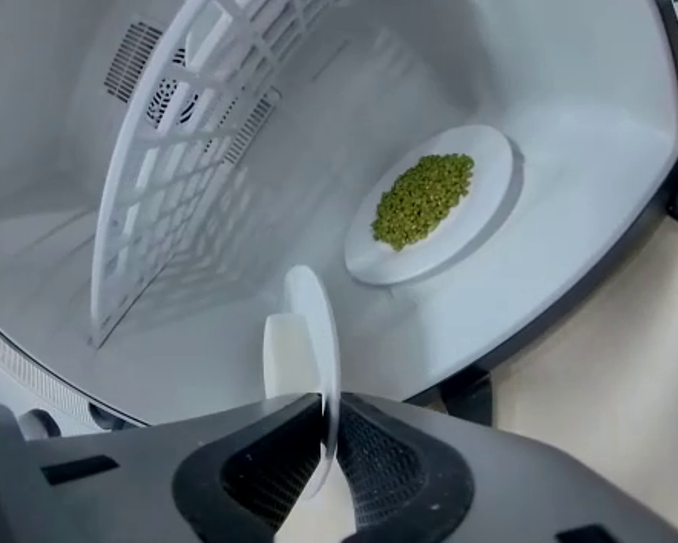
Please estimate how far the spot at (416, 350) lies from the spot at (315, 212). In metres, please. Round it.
Somewhere around 0.19 m.
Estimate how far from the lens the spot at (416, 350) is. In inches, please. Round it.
That's 5 in.
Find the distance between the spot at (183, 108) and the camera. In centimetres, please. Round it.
About 9 cm from the camera.
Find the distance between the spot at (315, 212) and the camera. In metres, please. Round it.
Maybe 0.26 m.
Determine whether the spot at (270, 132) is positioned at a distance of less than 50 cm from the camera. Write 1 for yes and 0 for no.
1
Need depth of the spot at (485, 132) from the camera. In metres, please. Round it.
The depth is 0.14 m.
